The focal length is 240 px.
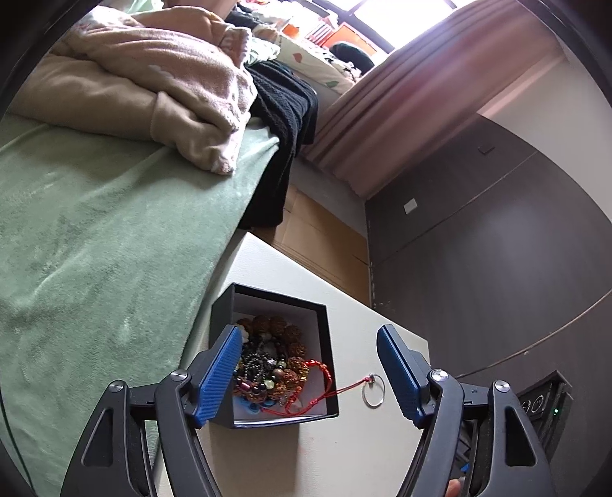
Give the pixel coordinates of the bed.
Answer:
(96,249)

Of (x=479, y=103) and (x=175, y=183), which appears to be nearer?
(x=175, y=183)

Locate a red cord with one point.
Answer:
(337, 392)

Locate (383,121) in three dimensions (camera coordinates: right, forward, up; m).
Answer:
(0.455, 1.180, 0.873)

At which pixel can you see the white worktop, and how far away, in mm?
(325, 459), 193 mm

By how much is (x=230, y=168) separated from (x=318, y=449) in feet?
1.26

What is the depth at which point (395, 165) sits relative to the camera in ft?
4.50

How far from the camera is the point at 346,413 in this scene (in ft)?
0.80

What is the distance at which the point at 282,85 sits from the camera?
73.6cm

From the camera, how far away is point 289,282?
29.4 cm

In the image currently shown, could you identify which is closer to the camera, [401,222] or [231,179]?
[231,179]

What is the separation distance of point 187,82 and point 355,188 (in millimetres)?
1466

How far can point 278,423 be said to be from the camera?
141 millimetres

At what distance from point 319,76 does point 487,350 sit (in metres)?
1.61

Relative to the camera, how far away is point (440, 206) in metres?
1.04

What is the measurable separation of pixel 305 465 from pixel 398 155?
1572 millimetres

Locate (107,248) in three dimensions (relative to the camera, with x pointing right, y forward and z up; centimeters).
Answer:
(-18.9, 16.2, 1.6)

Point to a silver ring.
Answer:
(373, 394)

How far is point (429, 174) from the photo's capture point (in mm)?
1216

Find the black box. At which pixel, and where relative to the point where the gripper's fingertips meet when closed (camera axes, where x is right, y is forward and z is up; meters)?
[222, 317], offset (-0.068, 0.045, -0.007)

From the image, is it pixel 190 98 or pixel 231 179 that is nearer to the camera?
pixel 190 98

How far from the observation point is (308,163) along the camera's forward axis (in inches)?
57.43
